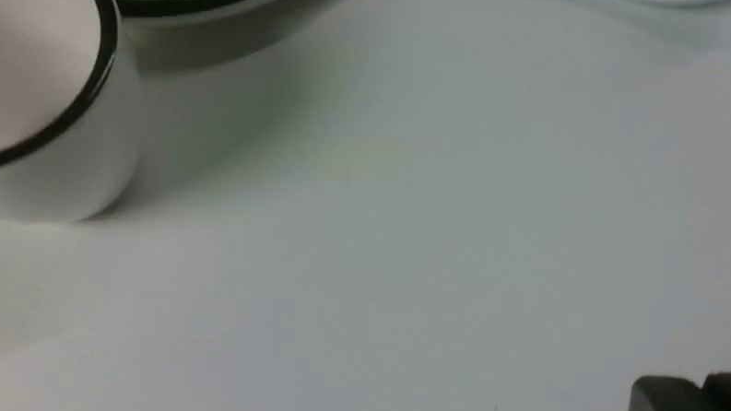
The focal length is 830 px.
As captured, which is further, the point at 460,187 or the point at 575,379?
the point at 460,187

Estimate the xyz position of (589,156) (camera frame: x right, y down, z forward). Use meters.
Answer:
(0.077, -0.017, 0.286)

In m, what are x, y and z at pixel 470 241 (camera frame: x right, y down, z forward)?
(0.035, 0.012, 0.275)

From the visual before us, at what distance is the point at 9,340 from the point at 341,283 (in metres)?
0.11

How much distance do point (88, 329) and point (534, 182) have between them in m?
0.15

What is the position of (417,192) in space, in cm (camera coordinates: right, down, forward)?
(1.8, -0.5, 28.2)

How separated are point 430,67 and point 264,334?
0.11 meters

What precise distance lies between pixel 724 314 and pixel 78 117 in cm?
20.1

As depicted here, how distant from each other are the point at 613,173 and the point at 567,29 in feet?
0.20

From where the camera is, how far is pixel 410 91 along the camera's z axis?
29.8 cm

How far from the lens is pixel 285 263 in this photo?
0.27 m

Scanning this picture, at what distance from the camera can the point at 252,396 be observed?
0.26 m

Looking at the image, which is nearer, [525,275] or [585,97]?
[525,275]

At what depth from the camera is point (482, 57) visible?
0.993 ft

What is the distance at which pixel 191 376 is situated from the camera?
0.26m

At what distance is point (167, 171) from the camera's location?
0.29m

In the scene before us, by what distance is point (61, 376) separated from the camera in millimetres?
261

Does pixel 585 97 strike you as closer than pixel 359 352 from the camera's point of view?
No

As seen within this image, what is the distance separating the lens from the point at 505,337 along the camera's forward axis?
0.857 feet

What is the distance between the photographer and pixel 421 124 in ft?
0.96

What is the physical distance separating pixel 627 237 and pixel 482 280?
0.05 metres
